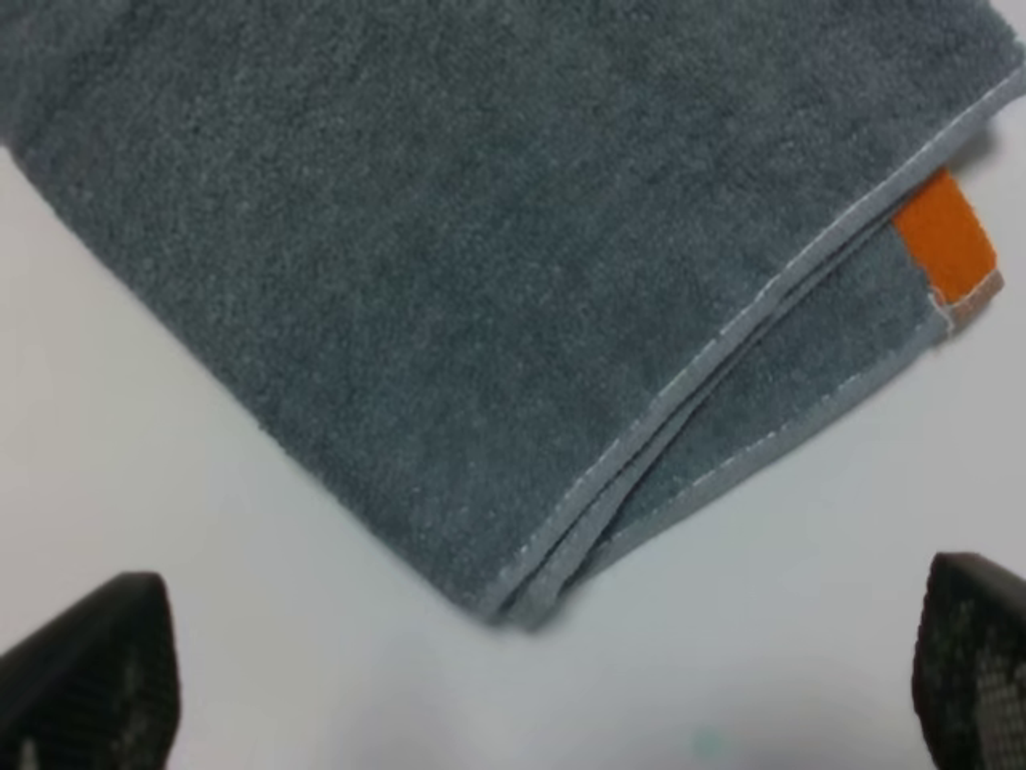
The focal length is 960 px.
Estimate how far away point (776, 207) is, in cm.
22.9
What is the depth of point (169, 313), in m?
0.228
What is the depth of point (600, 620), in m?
0.246
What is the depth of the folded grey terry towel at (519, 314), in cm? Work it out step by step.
Physical size ~ 19.7 cm
Edges: (156, 314), (975, 314)
Size in pixels = 975 - 156 = 819 px
Distance = focal length * physical size / size in pixels = 960 * 19.7 / 819 = 23.1 cm
